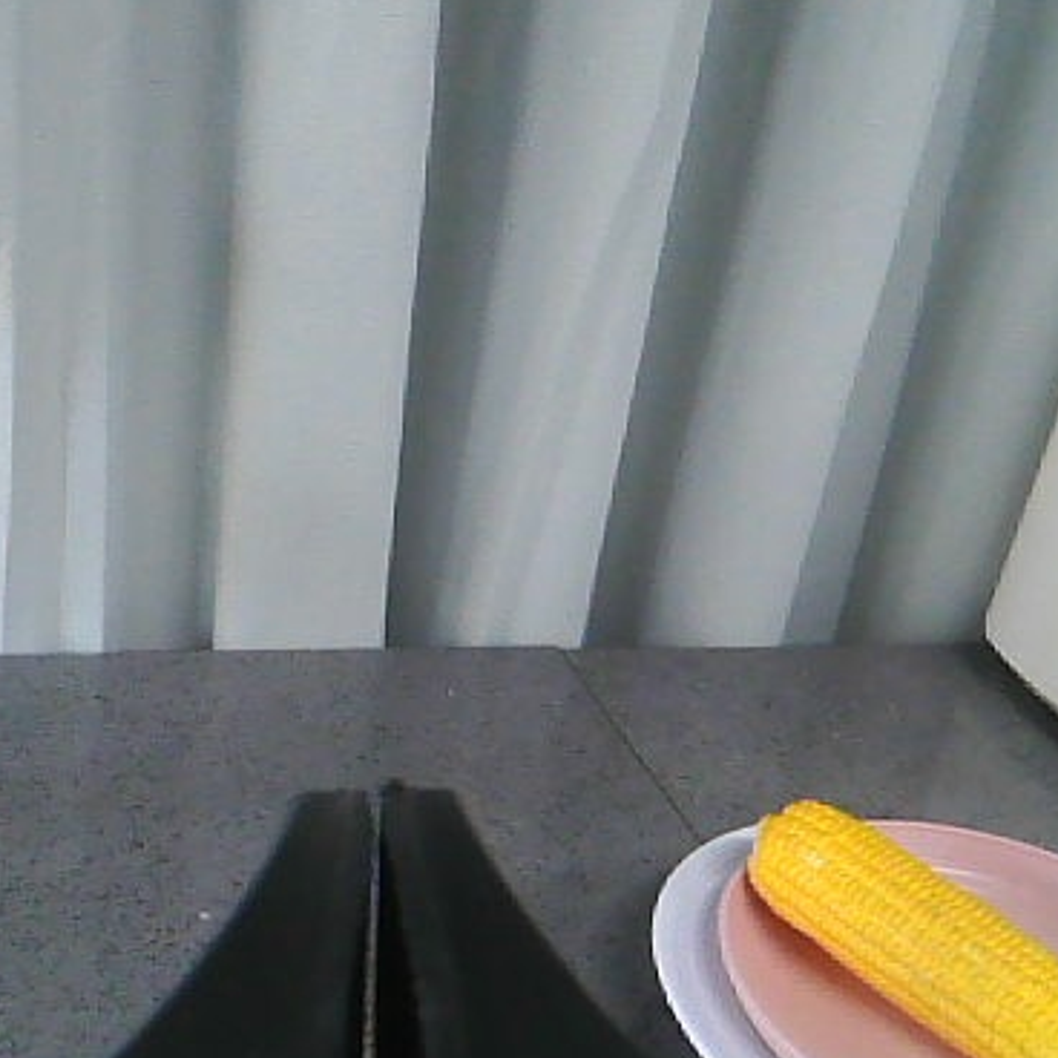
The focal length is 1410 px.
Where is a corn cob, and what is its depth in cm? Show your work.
Position in the image: (967, 978)
Opposite edges: (957, 1049), (1037, 940)
Size in the image = √((1037 - 957)² + (1049 - 940)²) = 135 px
Actual size ≈ 4.9 cm
Distance from the camera = focal length · actual size / size in the image = 1410 · 4.9 / 135 = 51.2 cm
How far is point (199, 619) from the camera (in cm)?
76.6
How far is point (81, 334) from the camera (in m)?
0.664
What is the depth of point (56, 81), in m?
0.603
